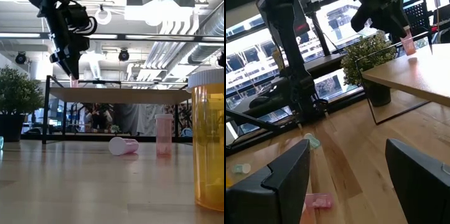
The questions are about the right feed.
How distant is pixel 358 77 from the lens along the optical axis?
0.596 m

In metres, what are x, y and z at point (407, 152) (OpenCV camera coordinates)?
(0.030, 0.017, 0.088)

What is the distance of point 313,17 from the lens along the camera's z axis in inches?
57.11

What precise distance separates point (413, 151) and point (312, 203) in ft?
1.006

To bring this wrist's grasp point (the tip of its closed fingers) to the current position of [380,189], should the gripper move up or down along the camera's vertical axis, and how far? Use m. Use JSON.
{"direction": "down", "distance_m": 0.108}

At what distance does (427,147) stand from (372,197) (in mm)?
151

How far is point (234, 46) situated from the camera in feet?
10.176

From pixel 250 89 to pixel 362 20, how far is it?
324.8 centimetres

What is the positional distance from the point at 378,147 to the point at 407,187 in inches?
14.46

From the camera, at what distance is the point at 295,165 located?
0.075m

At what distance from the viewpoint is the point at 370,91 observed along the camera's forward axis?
64.2 cm

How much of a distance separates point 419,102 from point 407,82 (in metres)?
0.300

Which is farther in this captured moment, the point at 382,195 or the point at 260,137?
the point at 260,137

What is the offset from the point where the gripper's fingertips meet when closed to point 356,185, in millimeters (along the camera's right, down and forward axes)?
(26, 111, 247)

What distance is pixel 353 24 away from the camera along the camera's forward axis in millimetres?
467

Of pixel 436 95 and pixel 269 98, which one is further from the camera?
pixel 269 98

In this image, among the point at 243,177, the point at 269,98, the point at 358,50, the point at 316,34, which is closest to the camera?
the point at 243,177

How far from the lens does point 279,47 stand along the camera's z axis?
663 millimetres

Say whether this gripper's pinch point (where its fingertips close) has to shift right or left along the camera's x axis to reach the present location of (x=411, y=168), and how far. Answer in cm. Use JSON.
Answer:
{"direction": "right", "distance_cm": 2.1}

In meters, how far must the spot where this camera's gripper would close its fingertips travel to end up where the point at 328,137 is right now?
0.467

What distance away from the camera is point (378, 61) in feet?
1.819

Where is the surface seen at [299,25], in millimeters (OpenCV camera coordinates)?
(-222, -492, 1147)

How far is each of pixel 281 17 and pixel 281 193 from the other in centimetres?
64.1

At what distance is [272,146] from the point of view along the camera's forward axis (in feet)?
2.154

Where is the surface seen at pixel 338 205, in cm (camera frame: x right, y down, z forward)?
(0.0, 15.2, 33.0)

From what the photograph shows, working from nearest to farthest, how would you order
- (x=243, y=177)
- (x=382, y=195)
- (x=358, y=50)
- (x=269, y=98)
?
(x=382, y=195), (x=243, y=177), (x=358, y=50), (x=269, y=98)

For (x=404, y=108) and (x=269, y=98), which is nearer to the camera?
(x=404, y=108)
